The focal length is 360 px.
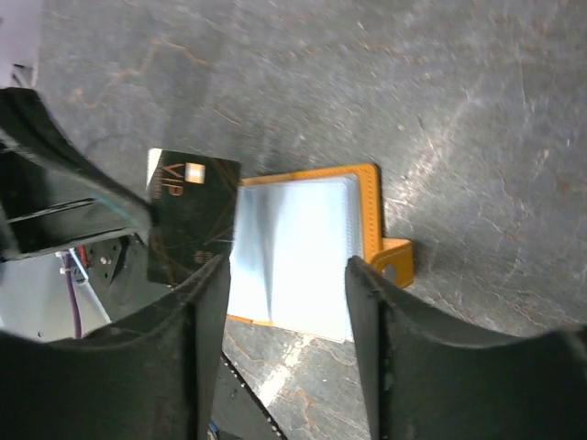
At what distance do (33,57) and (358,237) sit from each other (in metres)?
0.562

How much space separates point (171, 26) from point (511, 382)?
1.125 feet

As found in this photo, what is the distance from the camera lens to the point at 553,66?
5.78 inches

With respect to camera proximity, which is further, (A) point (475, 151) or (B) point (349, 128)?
(B) point (349, 128)

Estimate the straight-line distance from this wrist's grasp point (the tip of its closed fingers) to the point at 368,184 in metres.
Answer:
0.075

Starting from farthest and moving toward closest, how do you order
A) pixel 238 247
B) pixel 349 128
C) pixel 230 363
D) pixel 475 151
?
pixel 230 363, pixel 238 247, pixel 349 128, pixel 475 151

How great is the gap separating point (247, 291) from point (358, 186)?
4.50 inches

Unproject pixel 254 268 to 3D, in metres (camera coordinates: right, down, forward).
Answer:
(-0.026, 0.033, 0.251)

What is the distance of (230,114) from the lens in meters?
0.265

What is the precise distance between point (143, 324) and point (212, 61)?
243 mm

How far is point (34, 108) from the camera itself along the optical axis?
0.222 meters

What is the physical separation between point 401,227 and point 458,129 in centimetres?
5.6

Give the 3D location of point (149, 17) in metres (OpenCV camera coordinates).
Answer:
(-0.129, -0.183, 0.320)

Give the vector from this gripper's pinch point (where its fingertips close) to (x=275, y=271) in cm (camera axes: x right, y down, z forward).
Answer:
(-0.9, 1.6, 8.9)

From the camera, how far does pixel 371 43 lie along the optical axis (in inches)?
7.66

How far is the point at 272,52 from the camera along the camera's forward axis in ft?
0.777

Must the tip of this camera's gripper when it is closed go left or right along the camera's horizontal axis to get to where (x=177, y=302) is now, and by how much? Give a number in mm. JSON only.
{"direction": "left", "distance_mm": 28}

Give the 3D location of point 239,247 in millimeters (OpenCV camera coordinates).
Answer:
(-37, 19, 257)

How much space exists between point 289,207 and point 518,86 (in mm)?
133

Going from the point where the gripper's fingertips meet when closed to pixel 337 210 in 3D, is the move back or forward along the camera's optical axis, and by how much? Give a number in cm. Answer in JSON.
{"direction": "forward", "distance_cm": 5.6}

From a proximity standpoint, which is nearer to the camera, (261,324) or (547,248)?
(547,248)

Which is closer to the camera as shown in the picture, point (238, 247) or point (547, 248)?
point (547, 248)

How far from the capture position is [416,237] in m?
0.188

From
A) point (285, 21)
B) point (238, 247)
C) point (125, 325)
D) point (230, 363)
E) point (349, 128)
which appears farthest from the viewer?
point (230, 363)

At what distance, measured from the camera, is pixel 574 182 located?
14.6cm

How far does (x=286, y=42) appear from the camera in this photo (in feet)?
0.752

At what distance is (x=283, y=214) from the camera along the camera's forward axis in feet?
0.753
